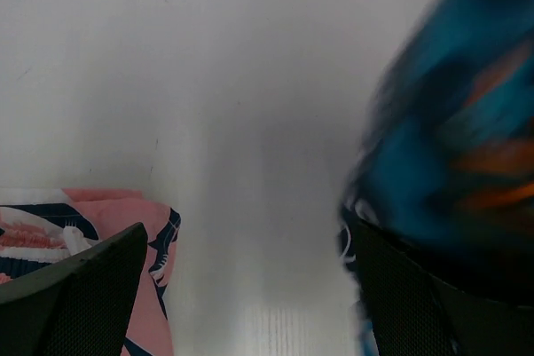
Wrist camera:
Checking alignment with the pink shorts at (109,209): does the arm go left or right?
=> left
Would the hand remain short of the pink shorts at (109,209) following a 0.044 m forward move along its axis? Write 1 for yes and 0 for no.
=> 1
